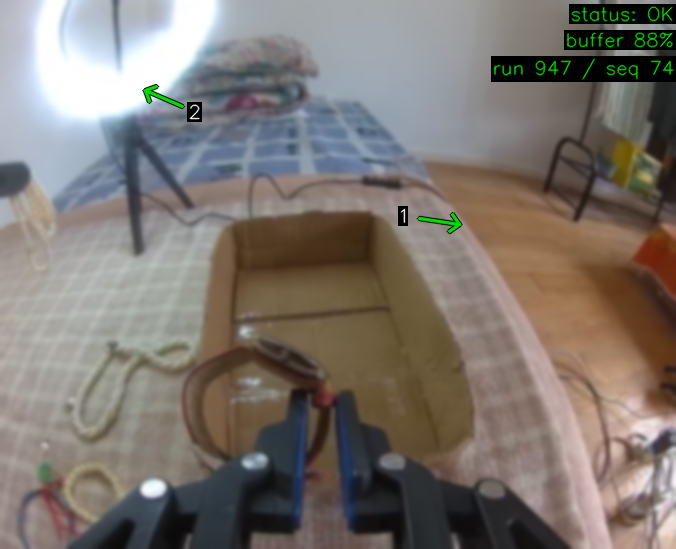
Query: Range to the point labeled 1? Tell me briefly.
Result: Maybe 19.8 inches.
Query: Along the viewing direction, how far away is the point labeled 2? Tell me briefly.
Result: About 12.6 inches.
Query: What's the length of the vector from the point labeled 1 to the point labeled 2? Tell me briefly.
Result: About 19.7 inches, straight-line.
